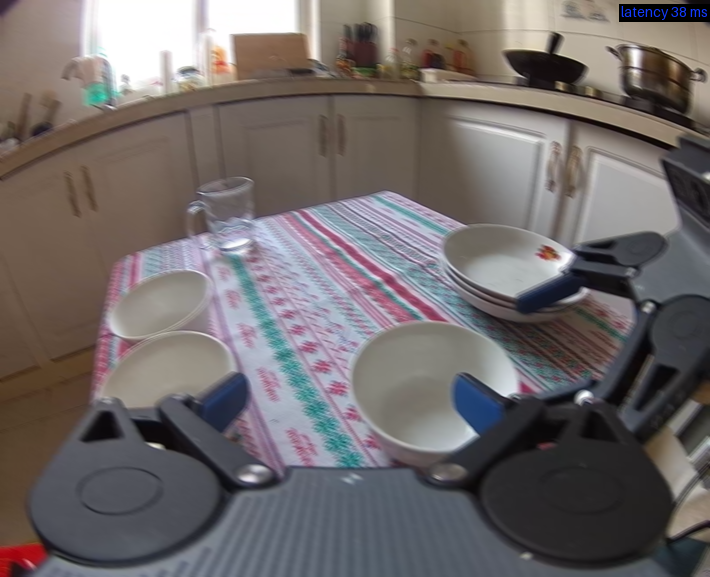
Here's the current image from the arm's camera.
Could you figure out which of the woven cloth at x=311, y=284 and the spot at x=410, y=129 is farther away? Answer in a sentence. The spot at x=410, y=129 is deeper.
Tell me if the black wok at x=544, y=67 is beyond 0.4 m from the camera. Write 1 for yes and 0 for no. 1
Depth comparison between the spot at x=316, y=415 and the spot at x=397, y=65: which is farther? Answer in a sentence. The spot at x=397, y=65 is farther.
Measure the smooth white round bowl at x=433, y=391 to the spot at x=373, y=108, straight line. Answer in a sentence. It comes to 1.092 m.
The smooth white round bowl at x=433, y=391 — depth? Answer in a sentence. Its depth is about 0.234 m.
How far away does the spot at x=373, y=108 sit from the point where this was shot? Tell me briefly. Estimated at 1.036 m.
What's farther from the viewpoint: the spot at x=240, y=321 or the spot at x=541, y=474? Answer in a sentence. The spot at x=240, y=321 is the farther one.
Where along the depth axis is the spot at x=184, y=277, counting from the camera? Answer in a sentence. It's about 0.315 m away.
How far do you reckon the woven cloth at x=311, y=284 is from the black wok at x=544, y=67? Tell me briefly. Just about 1.041 m.
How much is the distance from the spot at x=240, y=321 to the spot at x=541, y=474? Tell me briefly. Just about 0.321 m.
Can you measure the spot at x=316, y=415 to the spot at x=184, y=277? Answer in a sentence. My estimate is 0.200 m.
